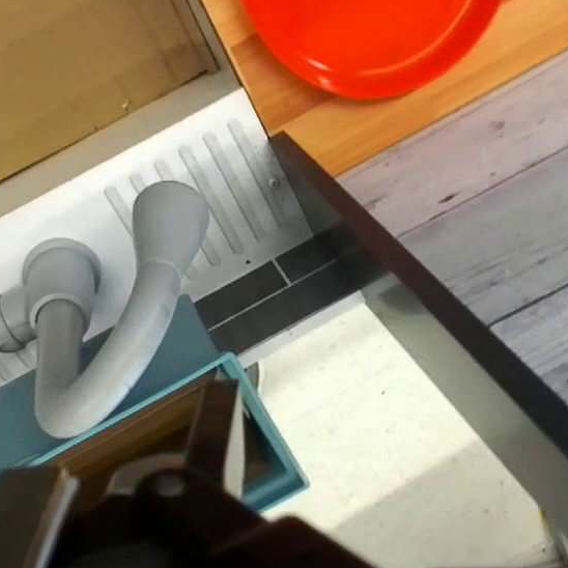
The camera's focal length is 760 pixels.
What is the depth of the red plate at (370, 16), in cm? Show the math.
Real span ≈ 14.7 cm
Edges: (253, 23), (488, 23)
Span in the image = 488 - 253 = 235 px
Depth = focal length × real span / span in the image = 760 × 14.7 / 235 = 47.5 cm
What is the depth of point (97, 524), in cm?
11.2
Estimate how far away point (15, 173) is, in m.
0.565
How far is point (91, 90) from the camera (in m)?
0.546
